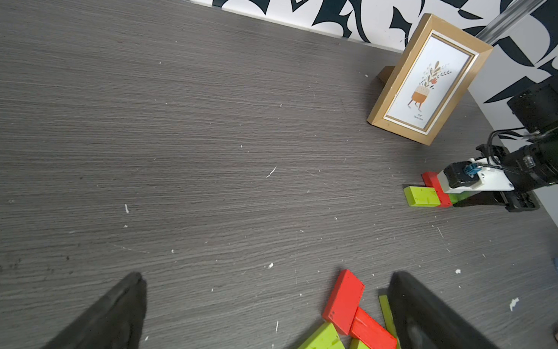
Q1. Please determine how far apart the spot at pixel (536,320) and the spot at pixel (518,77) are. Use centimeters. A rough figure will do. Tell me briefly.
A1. Best guess: 57 cm.

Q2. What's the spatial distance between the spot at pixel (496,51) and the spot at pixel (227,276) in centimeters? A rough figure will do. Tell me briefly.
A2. 92 cm or so.

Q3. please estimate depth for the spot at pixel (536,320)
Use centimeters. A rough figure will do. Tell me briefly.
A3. Looks like 46 cm.

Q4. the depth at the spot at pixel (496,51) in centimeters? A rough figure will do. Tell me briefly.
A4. It's about 73 cm away.

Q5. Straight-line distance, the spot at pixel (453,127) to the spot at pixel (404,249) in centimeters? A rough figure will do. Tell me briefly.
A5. Estimated: 38 cm.

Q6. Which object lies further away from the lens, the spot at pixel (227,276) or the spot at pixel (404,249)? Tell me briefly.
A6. The spot at pixel (404,249) is further.

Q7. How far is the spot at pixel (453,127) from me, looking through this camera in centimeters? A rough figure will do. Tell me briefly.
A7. 63 cm.

